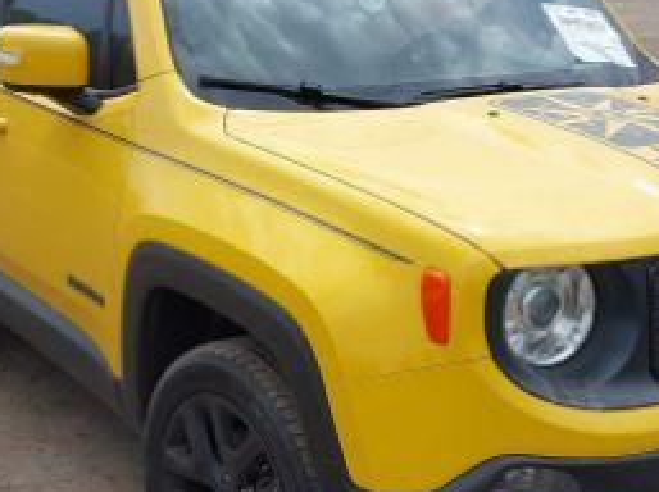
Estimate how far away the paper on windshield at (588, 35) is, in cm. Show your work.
Opposite edges: (543, 3), (635, 66)
Physical span ≈ 34.6 cm
Span in pixels = √((635 − 543)² + (66 − 3)²) = 112 px
Focal length ≈ 1350 px
Distance = focal length × physical span ÷ span in pixels = 1350 × 34.6 ÷ 112 = 417.1 cm
